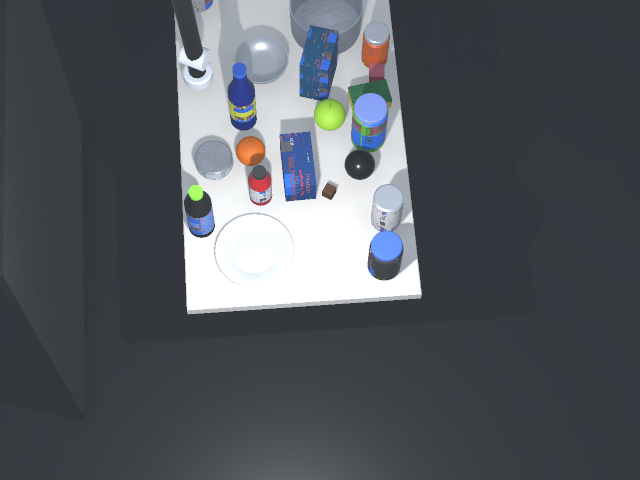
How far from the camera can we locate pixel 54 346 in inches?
126.15

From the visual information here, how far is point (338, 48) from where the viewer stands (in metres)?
3.148

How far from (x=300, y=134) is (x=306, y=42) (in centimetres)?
20.4

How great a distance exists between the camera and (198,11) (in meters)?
3.202

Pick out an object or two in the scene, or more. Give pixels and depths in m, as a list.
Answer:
- bottle (241, 99): 2.963 m
- plate (254, 250): 2.980 m

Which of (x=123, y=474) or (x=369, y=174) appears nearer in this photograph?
(x=369, y=174)

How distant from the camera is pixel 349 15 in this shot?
3210 millimetres

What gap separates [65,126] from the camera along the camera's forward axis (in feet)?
11.909

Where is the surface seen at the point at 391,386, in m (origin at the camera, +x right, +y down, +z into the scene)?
(0.193, 0.396, 3.678)

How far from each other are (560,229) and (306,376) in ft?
2.756

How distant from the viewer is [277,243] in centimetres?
298.5

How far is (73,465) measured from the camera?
3586 mm

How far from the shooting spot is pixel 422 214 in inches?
152.43

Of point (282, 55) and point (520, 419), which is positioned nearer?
point (282, 55)

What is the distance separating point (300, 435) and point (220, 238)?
849mm

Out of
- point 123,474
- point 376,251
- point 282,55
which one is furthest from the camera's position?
point 123,474

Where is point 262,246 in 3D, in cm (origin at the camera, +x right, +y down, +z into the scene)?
(-12.6, 1.4, 298.4)

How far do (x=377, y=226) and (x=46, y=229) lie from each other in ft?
2.624
